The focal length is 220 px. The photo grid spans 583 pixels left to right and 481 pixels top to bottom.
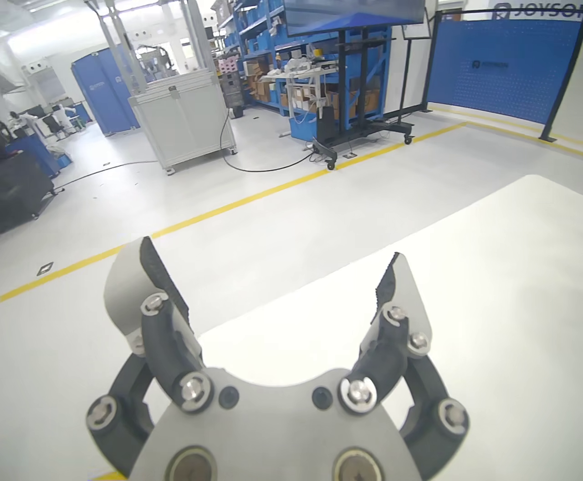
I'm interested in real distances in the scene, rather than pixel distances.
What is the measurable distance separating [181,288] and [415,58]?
366.9 cm

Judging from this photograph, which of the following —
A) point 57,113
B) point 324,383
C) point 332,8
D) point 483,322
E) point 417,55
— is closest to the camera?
point 324,383

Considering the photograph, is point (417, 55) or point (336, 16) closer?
point (336, 16)

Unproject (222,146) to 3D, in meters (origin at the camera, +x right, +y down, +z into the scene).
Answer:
(-0.743, -1.289, 2.840)

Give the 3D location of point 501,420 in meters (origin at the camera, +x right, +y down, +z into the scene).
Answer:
(0.269, 0.212, 0.229)

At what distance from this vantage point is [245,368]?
0.314 meters

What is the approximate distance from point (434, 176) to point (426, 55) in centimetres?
214.6

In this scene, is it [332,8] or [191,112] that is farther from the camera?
[191,112]

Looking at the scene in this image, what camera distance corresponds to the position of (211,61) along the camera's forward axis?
2.258 m

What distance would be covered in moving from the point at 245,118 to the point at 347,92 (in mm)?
2788

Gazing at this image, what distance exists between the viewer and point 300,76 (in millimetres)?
2065

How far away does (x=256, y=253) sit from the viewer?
1395 mm

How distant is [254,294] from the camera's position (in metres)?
1.163

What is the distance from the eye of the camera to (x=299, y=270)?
48.78 inches

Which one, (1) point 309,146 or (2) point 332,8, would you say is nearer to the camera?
(2) point 332,8

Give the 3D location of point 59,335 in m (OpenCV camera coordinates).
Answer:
(-1.193, 0.495, 1.102)

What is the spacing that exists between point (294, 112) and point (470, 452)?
12.290ft

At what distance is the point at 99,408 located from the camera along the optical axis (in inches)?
2.39

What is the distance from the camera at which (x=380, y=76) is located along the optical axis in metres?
2.506

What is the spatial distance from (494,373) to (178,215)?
2045 mm

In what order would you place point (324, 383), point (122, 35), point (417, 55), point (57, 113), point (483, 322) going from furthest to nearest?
point (57, 113)
point (417, 55)
point (122, 35)
point (483, 322)
point (324, 383)

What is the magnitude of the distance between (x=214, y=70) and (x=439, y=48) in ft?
9.118

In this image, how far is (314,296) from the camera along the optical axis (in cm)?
38.8
